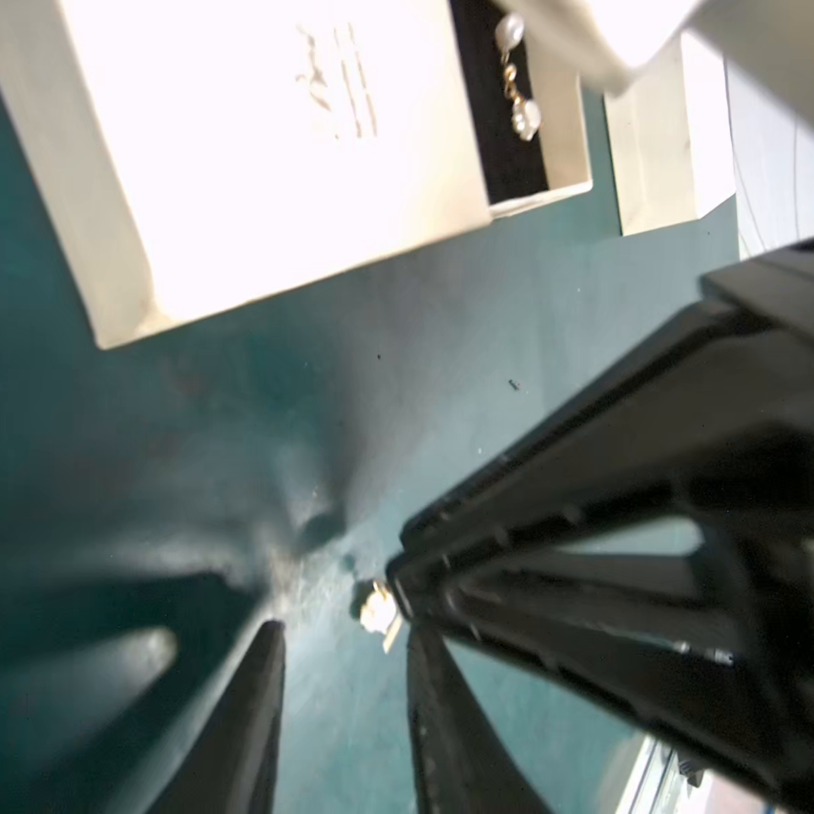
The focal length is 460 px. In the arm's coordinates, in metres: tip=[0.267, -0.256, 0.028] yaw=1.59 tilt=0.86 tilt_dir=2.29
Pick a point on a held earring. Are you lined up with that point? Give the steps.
Held earring: at (377, 612)
Where the gripper would land if lowered vertically: (302, 625)
Offset right in the image ≈ 0.023 m
Offset up in the image ≈ -0.002 m
Image right, in the arm's axes = (cos(yaw), sin(yaw)) = (cos(1.59), sin(1.59)) = (-0.019, 1.000)
Image up, in the arm's axes = (-sin(yaw), cos(yaw)) = (-1.000, -0.019)
Move = offset right · image right + offset up · image up = 0.023 · (-0.019, 1.000) + (-0.002) · (-1.000, -0.019) = (0.002, 0.023) m
New position = tip + move = (0.267, -0.256) + (0.002, 0.023) = (0.269, -0.233) m
Distance to move = √(0.002² + 0.023²) = 0.023 m
Lined up (within 0.02 m)? 0.023 ≥ 0.02, so no
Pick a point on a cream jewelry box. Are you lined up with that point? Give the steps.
Cream jewelry box: at (267, 140)
Where the gripper would land if lowered vertically: (302, 625)
Offset right in the image ≈ -0.031 m
Offset up in the image ≈ 0.083 m
Image right, in the arm's axes = (cos(yaw), sin(yaw)) = (cos(1.59), sin(1.59)) = (-0.019, 1.000)
Image up, in the arm's axes = (-sin(yaw), cos(yaw)) = (-1.000, -0.019)
Move = offset right · image right + offset up · image up = -0.031 · (-0.019, 1.000) + 0.083 · (-1.000, -0.019) = (-0.082, -0.033) m
New position = tip + move = (0.267, -0.256) + (-0.082, -0.033) = (0.185, -0.289) m
Distance to move = √((-0.082)² + (-0.033)²) = 0.088 m
Lined up (within 0.02 m)? 0.088 ≥ 0.02, so no
